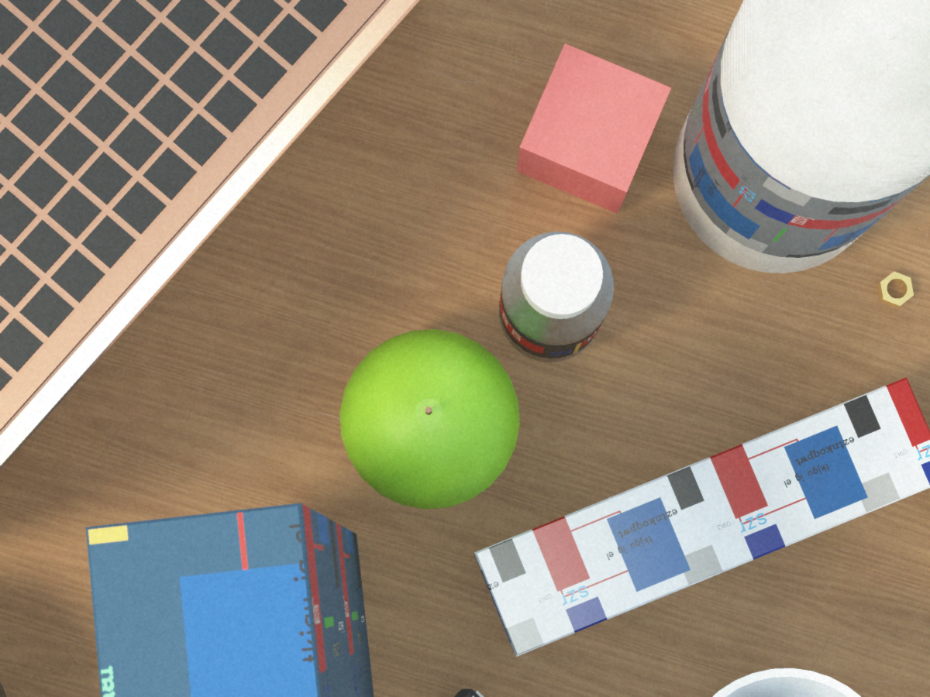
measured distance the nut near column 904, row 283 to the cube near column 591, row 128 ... 15.0 centimeters
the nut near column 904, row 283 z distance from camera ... 83.5 centimeters
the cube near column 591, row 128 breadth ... 4.6 centimeters
